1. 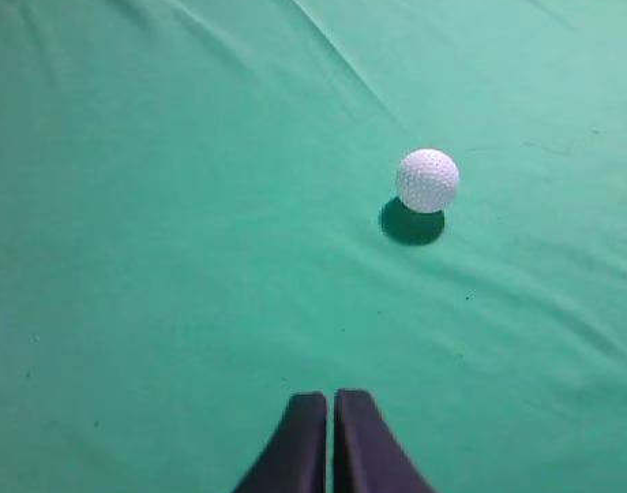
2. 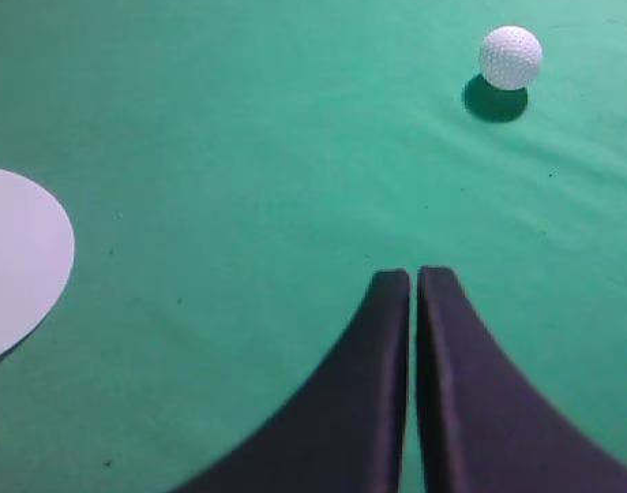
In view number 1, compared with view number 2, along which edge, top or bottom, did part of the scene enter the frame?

top

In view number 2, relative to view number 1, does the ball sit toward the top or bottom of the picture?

top

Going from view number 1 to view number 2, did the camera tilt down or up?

down

